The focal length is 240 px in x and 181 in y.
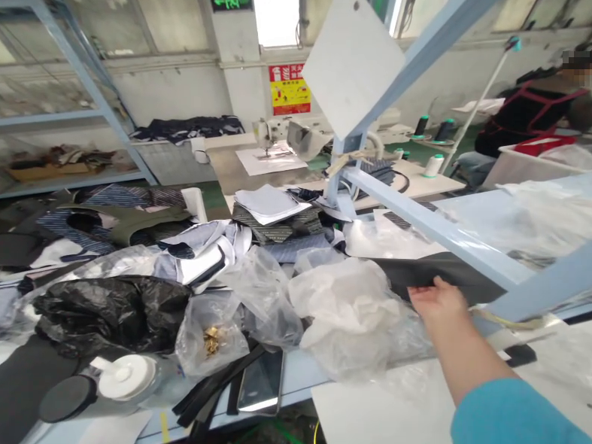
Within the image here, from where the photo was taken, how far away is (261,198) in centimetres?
65.3

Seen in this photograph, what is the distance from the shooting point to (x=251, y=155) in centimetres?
152.5

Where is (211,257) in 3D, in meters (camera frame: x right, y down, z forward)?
(-0.199, 0.110, 0.542)

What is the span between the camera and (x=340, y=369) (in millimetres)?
429

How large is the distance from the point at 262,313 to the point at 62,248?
0.923m

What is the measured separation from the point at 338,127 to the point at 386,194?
0.829ft

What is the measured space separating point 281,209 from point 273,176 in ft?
3.375

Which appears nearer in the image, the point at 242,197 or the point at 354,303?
the point at 354,303

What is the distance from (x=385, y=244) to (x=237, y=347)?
1.735 ft

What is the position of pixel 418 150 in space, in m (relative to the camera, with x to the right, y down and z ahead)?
(0.746, -0.586, 1.562)

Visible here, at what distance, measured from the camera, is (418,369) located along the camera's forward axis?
454 mm

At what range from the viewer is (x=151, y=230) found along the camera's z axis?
0.972 meters

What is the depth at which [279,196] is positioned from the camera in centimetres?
66.0

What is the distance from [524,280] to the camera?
35.1 cm

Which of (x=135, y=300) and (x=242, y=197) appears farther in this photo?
(x=242, y=197)

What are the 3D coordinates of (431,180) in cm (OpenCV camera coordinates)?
(63.4, -25.9, 119.9)

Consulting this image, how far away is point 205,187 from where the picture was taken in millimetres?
3139

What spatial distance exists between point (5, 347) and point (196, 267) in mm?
530

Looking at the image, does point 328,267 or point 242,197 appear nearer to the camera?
point 328,267

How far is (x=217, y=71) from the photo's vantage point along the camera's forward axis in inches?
103.77

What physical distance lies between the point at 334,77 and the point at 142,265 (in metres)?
0.787
